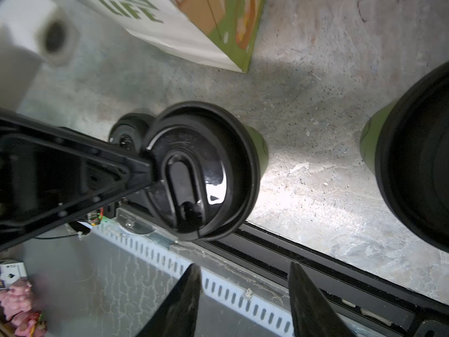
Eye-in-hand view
In the wrist camera frame, the gripper points at the lid at x=441, y=162 by going up.
In the photo, the lid at x=441, y=162 is found to the right of the gripper.
The forward offset of the lid at x=441, y=162 from the gripper's fingertips along the gripper's axis is 1 centimetre.
